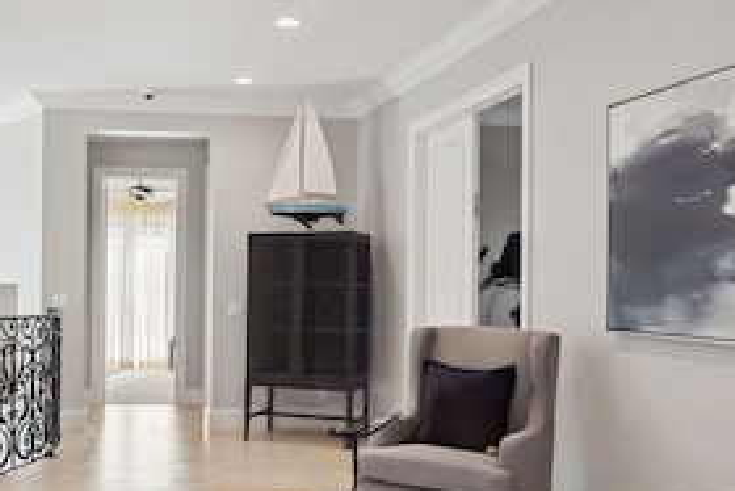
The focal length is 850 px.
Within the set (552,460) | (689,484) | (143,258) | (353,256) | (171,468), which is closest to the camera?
(689,484)

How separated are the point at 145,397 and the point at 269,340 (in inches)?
120

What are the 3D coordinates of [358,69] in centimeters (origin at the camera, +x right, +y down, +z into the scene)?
(-11, -134, 672)

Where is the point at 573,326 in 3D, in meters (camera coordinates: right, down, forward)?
(1.01, 0.43, 4.66)

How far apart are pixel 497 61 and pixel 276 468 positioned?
119 inches

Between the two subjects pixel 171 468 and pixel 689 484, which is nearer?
pixel 689 484

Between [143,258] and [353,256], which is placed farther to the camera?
[143,258]

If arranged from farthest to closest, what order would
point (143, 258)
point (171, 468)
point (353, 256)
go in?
point (143, 258), point (353, 256), point (171, 468)

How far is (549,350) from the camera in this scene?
4.33 m

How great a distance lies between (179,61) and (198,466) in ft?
9.75

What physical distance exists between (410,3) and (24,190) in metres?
4.58

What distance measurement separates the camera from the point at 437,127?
6.46 m

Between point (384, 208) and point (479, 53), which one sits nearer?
point (479, 53)

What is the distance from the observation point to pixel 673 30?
3.99 meters

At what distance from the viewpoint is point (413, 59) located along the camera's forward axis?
6.41 meters

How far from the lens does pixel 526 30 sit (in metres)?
5.15

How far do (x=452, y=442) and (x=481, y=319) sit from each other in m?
1.88

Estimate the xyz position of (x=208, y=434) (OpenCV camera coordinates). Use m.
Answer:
(-1.34, 1.60, 7.02)

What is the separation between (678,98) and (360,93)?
3.91 metres

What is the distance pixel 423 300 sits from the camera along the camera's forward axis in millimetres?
6658

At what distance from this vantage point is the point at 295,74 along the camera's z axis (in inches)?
268

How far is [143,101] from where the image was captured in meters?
7.36

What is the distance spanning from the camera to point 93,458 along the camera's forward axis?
593 cm
